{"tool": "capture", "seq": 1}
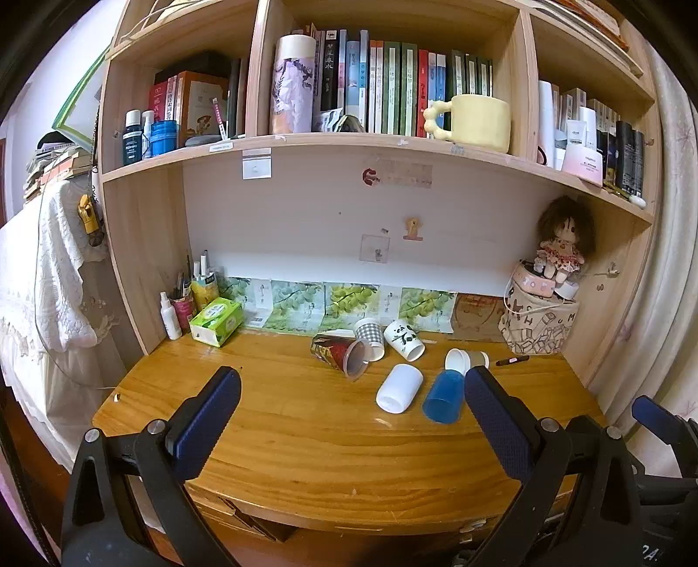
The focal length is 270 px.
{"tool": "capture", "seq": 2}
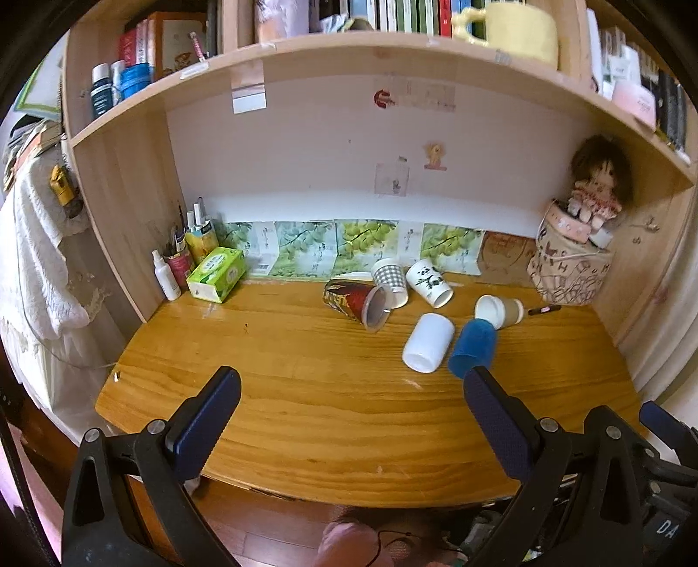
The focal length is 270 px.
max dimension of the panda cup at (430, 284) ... 0.10 m
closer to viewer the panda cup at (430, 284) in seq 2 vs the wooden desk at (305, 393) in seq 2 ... the wooden desk
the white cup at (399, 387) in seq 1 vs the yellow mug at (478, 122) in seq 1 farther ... the white cup
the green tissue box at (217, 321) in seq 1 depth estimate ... 0.59 m
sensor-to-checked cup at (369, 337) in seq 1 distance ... 0.58 m
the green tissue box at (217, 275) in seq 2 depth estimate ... 0.52 m
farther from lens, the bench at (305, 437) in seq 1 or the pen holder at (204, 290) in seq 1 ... the pen holder
